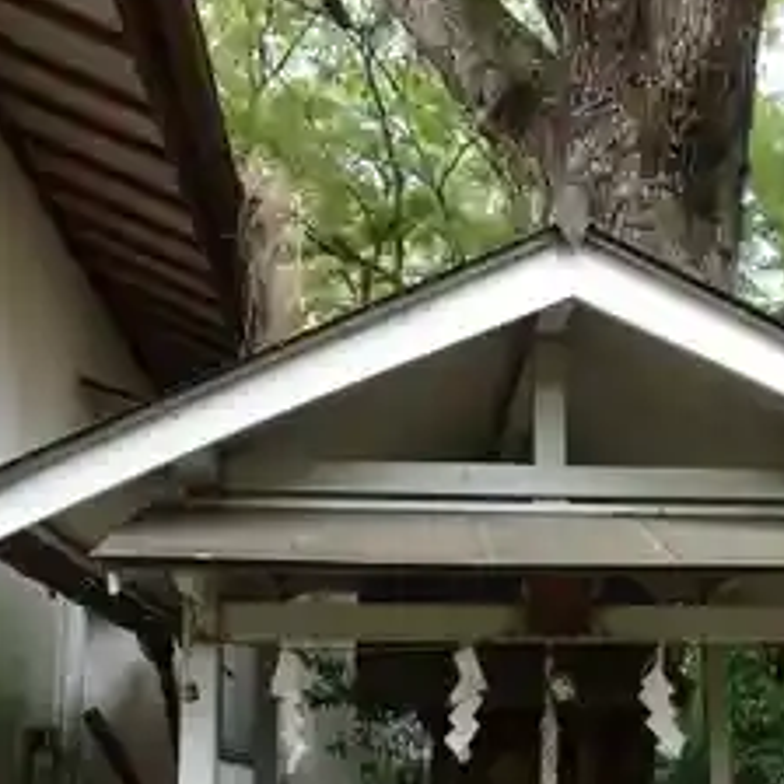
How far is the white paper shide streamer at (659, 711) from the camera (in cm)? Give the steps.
Edge pixels: (653, 655), (680, 757)
True size ≈ 36.2 cm
Size in pixels = √((680 - 653)² + (757 - 655)²) = 106 px
Focal length ≈ 1370 px
Depth = focal length · true size / size in pixels = 1370 · 36.2 / 106 = 467.9 cm
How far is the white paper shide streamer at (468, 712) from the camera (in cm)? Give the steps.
Edge pixels: (472, 648), (459, 764)
True size ≈ 38.0 cm
Size in pixels = √((472 - 459)² + (764 - 648)²) = 117 px
Depth = focal length · true size / size in pixels = 1370 · 38.0 / 117 = 445.0 cm
